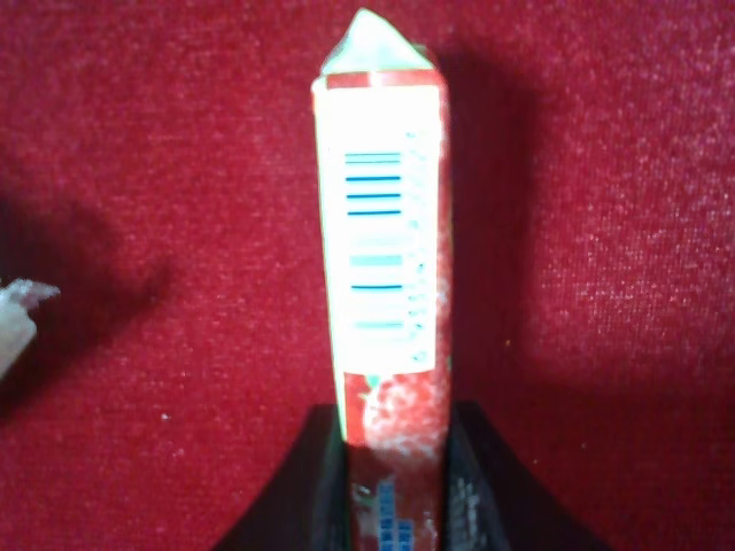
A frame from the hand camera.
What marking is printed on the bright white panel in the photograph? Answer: A barcode consisting of dark parallel lines is printed on the white panel.
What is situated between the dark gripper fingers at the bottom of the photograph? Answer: A narrow red and white package is situated between the dark gripper fingers.
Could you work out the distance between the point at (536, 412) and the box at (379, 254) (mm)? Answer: 63 millimetres
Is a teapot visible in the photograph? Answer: No, there is no teapot visible in the photograph.
